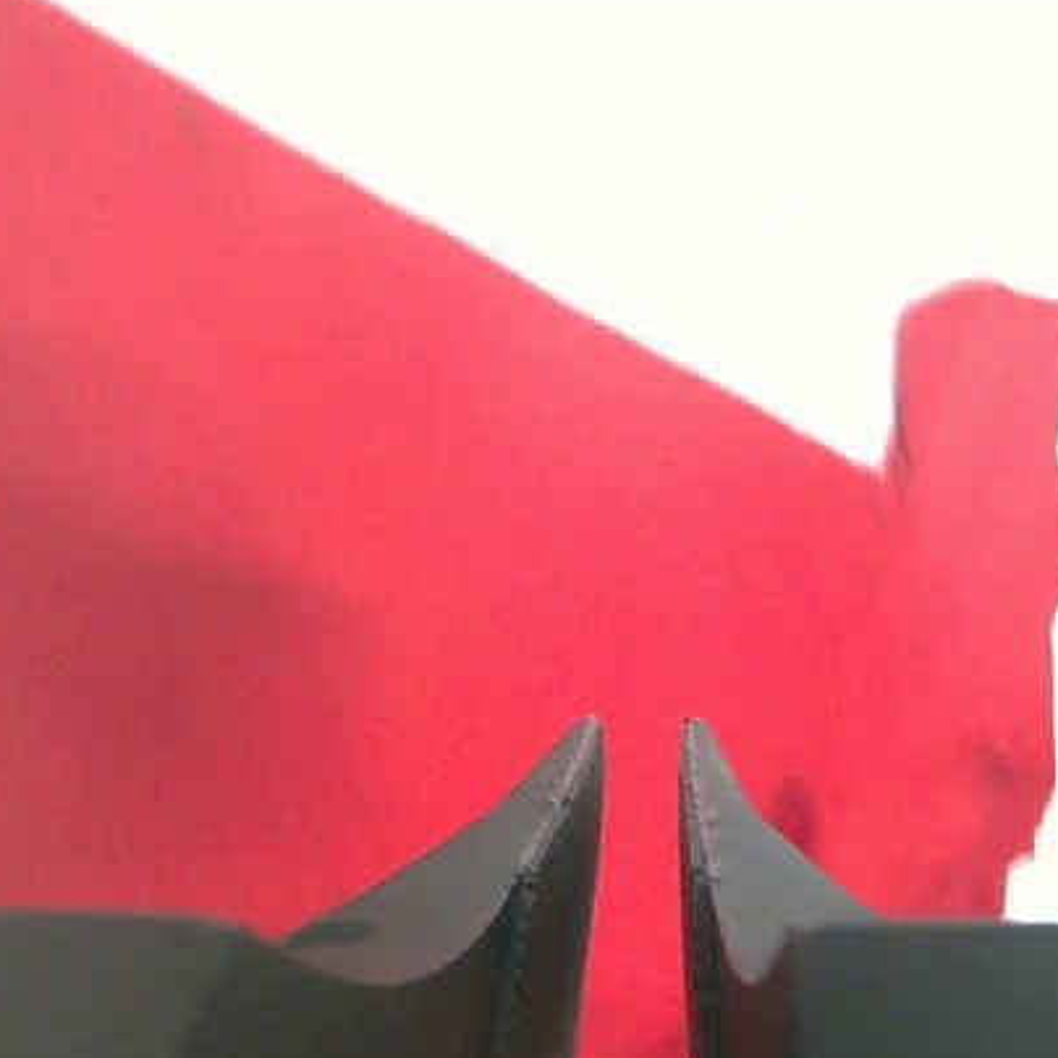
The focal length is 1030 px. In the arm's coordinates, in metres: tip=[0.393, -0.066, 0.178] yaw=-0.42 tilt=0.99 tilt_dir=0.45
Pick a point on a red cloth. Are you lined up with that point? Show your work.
Red cloth: at (234, 509)
Spot straight below the gripper: (212, 596)
Gap right in the picture ~ 0.007 m
Gap up in the picture ~ 0.022 m
Picture right, in the arm's axes = (cos(yaw), sin(yaw)) = (cos(-0.42), sin(-0.42)) = (0.913, -0.408)
Picture up, in the arm's axes = (-sin(yaw), cos(yaw)) = (0.408, 0.913)
Move = gap right * picture right + gap up * picture up = 0.007 * (0.913, -0.408) + 0.022 * (0.408, 0.913) = (0.015, 0.017) m
New position = tip + move = (0.393, -0.066) + (0.015, 0.017) = (0.408, -0.049) m
Length of the move = sqrt(0.015**2 + 0.017**2) = 0.023 m
Lined up (within 0.02 m)? 0.023 >= 0.02, so no
